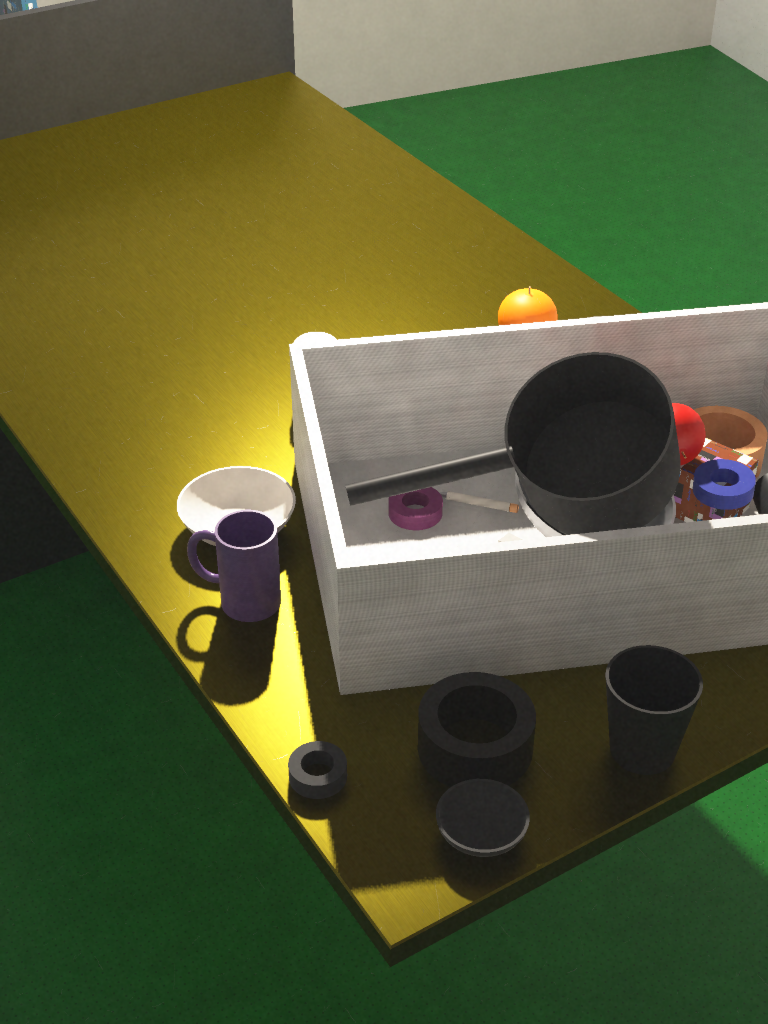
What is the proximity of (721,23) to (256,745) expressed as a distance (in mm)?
4484

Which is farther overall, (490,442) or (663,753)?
(490,442)

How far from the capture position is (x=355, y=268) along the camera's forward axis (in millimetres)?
2176

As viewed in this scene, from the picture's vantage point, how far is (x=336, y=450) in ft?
5.862

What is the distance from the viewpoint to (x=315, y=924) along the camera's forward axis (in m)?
2.392

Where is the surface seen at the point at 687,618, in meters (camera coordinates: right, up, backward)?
(0.311, -0.109, -1.509)

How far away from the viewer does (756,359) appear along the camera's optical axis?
180.5 centimetres

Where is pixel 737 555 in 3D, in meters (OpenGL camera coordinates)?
(0.352, -0.043, -1.465)

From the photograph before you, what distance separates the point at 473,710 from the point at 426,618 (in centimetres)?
10.4

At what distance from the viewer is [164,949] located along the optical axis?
92.71 inches

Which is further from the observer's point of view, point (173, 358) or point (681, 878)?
point (681, 878)

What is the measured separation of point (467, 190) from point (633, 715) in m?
3.290

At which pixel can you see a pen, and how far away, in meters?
(480, 501), 1.725 meters

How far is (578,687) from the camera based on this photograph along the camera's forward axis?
150.4 centimetres

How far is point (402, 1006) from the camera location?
2275 mm

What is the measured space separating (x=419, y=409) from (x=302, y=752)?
1.699 ft

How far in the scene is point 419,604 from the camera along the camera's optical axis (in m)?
1.436
